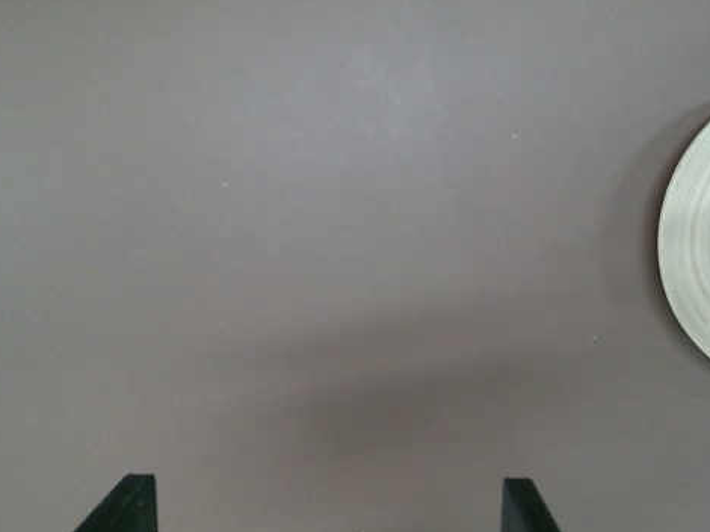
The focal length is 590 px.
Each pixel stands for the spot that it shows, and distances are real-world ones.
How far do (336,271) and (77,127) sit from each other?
289mm

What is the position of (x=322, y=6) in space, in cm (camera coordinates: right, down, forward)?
(-3.0, -24.2, 54.6)

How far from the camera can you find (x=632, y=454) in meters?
0.583

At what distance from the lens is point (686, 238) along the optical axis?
53.6cm

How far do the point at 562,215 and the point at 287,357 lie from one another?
0.995 ft

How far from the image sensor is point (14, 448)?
62.5 centimetres

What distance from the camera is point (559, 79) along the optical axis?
0.541 metres

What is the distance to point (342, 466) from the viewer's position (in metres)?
0.603

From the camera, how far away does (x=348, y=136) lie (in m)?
0.559

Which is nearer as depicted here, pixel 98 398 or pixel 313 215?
pixel 313 215

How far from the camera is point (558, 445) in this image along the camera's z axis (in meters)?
0.586

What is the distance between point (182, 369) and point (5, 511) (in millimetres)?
260

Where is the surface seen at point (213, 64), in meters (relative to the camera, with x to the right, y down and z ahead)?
(-0.134, -0.192, 0.559)

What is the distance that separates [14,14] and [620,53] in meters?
0.575

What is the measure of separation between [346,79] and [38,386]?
44.5 cm

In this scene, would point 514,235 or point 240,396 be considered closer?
point 514,235

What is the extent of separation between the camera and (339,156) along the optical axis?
0.561 meters

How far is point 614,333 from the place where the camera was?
0.568 m

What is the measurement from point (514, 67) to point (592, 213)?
0.157 metres

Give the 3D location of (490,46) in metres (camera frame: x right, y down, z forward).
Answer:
(0.126, -0.204, 0.540)
